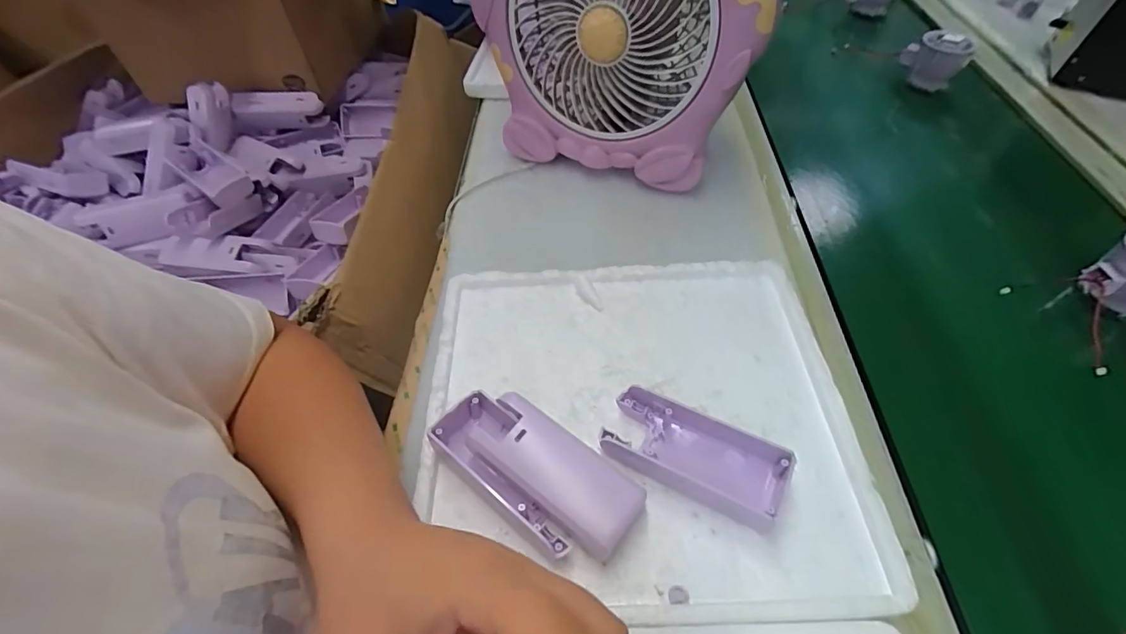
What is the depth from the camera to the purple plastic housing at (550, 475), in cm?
30.0
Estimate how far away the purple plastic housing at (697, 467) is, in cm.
30.5
